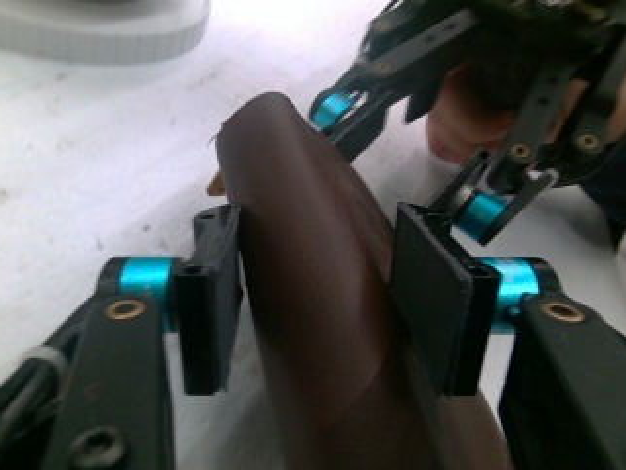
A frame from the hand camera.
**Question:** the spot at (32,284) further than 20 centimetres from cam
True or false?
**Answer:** false

